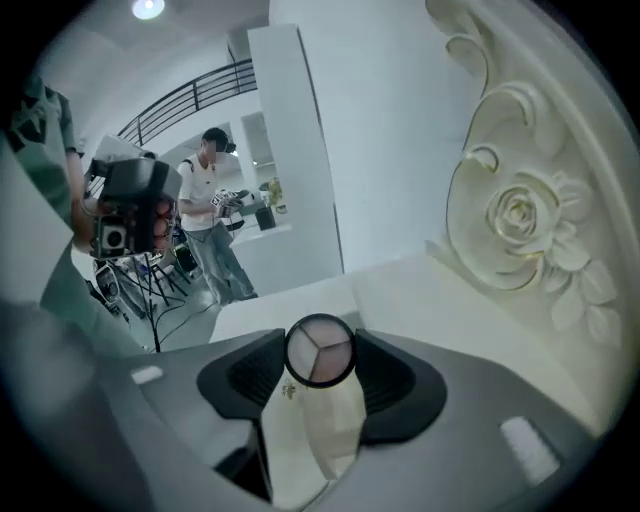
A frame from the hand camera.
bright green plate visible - no
